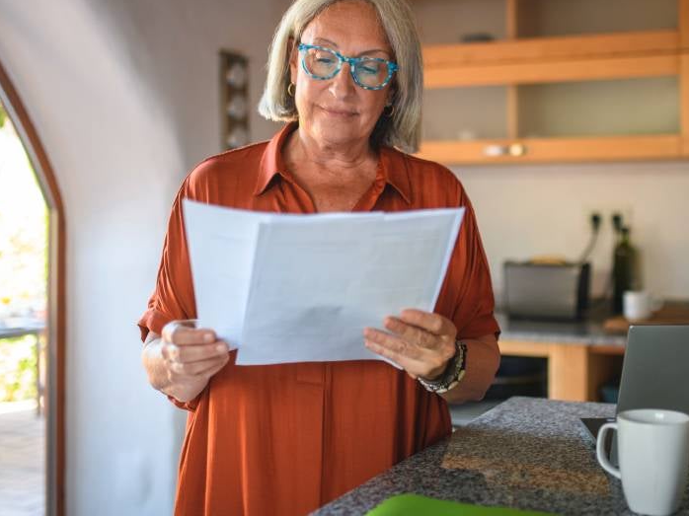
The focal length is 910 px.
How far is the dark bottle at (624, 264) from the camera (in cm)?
324.8
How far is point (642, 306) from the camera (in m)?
2.910
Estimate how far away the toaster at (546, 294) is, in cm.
310.7
